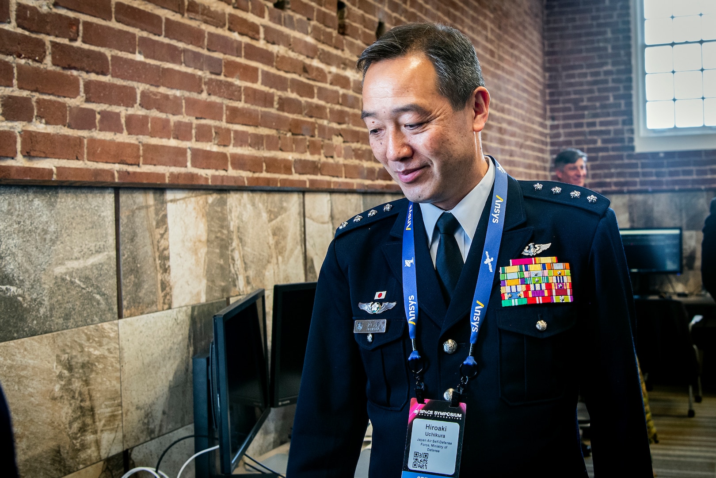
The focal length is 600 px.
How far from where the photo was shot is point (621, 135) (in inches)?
248

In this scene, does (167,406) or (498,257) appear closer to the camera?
(498,257)

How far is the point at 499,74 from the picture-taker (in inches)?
207

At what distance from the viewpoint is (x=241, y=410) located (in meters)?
1.89

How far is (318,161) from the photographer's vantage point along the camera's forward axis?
2977 millimetres

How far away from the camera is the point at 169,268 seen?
2131mm

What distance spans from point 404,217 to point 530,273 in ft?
0.99

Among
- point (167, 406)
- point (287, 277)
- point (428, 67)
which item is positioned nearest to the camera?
point (428, 67)

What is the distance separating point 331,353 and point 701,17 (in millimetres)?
6587

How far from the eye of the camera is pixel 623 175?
6234mm

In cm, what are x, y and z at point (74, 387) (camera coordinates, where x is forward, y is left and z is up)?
(177, 84, -44)

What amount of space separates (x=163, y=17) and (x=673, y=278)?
5.43 meters

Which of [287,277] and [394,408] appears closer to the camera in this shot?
[394,408]

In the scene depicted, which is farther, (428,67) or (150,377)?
(150,377)

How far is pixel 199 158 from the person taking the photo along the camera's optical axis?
2270 mm

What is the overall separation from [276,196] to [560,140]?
472cm

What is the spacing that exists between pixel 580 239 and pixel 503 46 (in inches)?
185

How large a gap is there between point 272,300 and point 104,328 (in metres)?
0.74

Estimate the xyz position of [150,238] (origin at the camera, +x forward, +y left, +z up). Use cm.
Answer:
(205, 71, 0)

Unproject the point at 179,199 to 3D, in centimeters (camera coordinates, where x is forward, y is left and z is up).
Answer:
(217, 64, 14)

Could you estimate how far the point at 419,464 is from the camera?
3.59ft

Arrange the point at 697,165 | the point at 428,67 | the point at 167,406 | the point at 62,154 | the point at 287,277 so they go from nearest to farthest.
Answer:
the point at 428,67
the point at 62,154
the point at 167,406
the point at 287,277
the point at 697,165

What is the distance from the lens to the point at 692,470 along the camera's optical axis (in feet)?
11.8
